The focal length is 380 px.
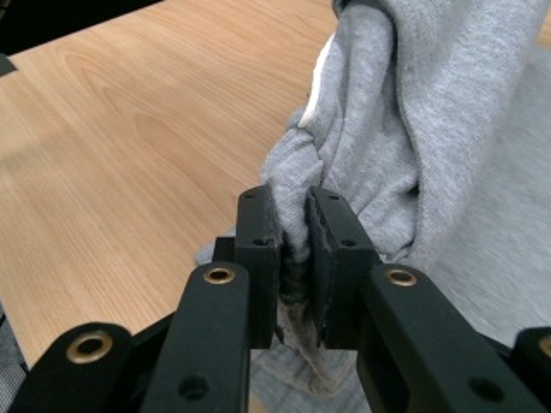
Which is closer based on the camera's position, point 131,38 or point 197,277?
point 197,277

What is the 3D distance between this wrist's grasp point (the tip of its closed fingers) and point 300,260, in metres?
0.016

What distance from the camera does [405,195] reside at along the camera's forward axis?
163 mm

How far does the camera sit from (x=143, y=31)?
15.93 inches

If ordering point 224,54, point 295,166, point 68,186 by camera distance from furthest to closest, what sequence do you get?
point 224,54 > point 68,186 > point 295,166

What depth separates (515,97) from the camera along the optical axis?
0.307 metres

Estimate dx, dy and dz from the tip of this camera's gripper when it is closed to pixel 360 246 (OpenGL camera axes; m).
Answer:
(0.014, -0.002, 0.034)

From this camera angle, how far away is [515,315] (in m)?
0.185

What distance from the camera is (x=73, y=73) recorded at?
352mm

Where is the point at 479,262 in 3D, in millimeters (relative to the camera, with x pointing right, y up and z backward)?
(109, -30, -205)

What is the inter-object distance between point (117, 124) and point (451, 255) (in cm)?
25.7

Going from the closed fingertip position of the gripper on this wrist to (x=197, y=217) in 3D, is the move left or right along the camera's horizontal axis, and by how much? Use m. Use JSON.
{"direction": "left", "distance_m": 0.052}

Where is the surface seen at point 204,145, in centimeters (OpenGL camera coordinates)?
(-5.3, 4.5, -27.6)

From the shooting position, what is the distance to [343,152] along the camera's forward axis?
0.461 feet

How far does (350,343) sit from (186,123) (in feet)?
0.813

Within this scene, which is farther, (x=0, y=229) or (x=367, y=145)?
(x=0, y=229)

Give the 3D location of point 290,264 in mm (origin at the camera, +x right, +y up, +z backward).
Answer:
(4, -15, -99)

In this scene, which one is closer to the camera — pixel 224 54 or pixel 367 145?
pixel 367 145

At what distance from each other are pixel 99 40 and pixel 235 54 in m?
0.158

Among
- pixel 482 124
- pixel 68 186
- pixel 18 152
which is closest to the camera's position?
pixel 482 124

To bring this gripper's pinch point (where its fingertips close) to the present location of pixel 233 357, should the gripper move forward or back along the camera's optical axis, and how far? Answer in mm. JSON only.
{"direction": "back", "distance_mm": 60}

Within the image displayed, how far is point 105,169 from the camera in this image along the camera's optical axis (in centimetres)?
26.1

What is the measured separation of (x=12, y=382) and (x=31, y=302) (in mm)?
89

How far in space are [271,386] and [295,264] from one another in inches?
3.60

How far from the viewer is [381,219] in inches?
6.01

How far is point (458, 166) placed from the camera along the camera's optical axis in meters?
0.161

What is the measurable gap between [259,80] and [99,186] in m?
0.168
